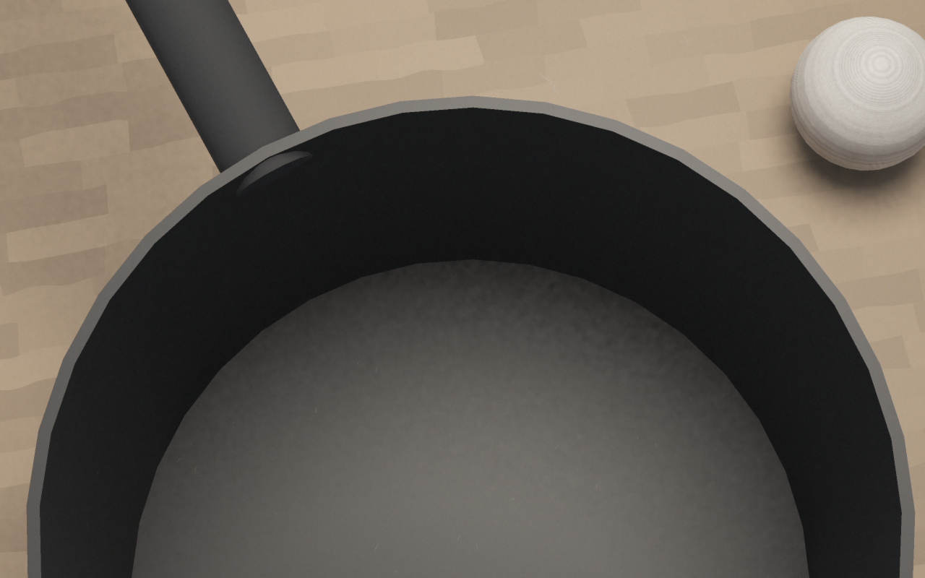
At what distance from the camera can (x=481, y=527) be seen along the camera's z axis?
0.57 metres

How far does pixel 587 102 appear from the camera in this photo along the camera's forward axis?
2.012 ft

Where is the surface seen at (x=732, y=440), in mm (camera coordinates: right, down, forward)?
(76, 43, 579)

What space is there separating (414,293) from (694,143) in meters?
0.10

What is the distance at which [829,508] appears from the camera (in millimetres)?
536

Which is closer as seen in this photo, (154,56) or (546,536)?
(546,536)

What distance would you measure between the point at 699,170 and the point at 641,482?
0.12 m

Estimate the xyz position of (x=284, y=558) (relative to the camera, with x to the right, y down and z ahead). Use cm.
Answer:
(-5.0, 7.5, 57.0)

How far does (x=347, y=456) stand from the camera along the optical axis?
57.8 cm

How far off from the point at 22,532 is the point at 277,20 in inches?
6.70

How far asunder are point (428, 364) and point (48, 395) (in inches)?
4.31

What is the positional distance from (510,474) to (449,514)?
21 millimetres

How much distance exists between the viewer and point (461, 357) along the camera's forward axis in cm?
58.7

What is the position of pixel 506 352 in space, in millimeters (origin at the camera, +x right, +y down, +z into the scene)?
(13, 18, 587)

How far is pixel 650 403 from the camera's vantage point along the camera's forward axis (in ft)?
1.91

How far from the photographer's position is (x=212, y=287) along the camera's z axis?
53.2 centimetres

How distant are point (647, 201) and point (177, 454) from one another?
0.16 m

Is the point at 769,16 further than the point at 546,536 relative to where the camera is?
Yes

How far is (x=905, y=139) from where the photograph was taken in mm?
575

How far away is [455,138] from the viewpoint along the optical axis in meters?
0.51

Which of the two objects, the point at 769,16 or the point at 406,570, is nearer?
the point at 406,570
